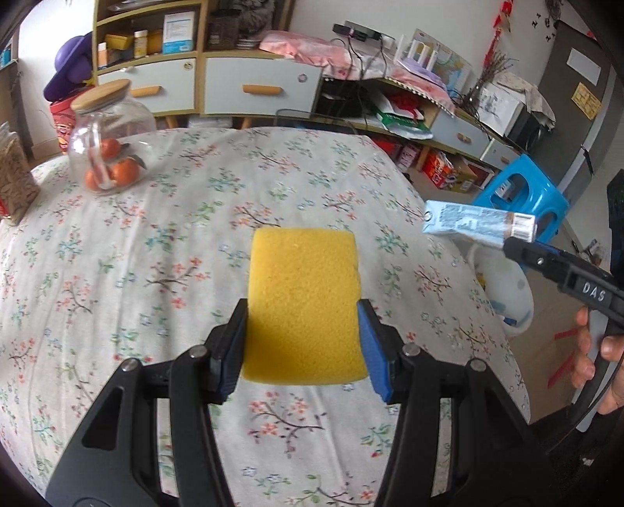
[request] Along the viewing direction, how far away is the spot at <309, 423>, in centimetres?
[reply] 14.3 cm
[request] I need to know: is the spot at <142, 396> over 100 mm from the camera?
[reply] no
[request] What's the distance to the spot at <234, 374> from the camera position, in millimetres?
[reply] 78 mm
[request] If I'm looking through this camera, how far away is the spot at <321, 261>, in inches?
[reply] 4.9 in
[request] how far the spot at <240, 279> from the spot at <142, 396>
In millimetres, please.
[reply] 156 mm
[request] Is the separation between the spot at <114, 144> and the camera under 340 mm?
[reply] yes
